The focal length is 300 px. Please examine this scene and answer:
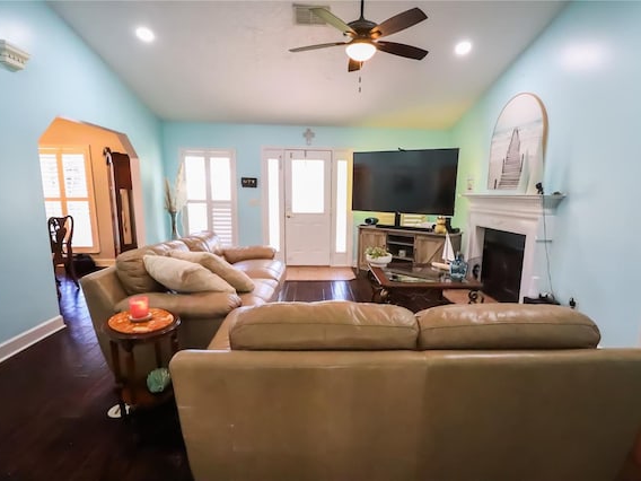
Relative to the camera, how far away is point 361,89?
4.03 meters

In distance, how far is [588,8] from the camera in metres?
2.47

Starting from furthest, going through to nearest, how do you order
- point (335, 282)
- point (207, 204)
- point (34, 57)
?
point (207, 204), point (335, 282), point (34, 57)

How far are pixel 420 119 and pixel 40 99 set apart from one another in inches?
179

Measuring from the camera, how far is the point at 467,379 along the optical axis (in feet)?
3.28

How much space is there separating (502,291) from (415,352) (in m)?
3.29

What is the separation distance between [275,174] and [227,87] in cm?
154

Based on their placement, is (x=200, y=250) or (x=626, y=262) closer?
(x=626, y=262)

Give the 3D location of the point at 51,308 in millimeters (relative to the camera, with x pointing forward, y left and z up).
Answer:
(2878, 2434, -622)

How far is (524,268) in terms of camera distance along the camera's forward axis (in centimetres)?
312

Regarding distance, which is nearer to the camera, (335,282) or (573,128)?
(573,128)

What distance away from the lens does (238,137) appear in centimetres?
513

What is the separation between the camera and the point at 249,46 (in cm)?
334

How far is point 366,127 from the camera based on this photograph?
5.09m

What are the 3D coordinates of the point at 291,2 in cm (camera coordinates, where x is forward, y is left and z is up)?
(279, 25, 218)

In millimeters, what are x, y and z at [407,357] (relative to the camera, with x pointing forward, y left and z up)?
(1006, -298, -395)

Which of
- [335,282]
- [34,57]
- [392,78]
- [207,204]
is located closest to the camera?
[34,57]

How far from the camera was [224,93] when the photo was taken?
165 inches

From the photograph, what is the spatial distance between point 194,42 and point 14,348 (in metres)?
3.24

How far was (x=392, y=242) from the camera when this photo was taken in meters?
4.70

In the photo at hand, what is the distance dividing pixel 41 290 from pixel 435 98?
4.94 m

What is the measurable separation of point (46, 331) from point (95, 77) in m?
2.68

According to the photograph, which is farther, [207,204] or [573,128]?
[207,204]
